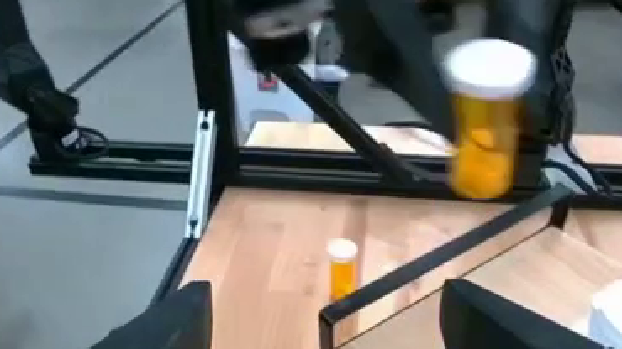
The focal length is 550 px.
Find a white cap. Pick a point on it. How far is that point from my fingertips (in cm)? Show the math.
Where the fingertips would meet: pixel (325, 299), depth ≈ 10.9 cm
White cap: pixel (490, 62), depth ≈ 18.4 cm
Forward = object depth - fingertip depth = 18.4 - 10.9 = 7.5 cm
Right of the fingertips ≈ 6.3 cm
Down from the fingertips ≈ -6.8 cm
Straight-line distance = sqrt(forward^2 + right^2 + down^2) = sqrt(7.5^2 + 6.3^2 + (-6.8)^2) = 11.9 cm
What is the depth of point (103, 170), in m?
0.729
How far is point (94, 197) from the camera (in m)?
2.237
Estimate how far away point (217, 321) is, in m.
0.511
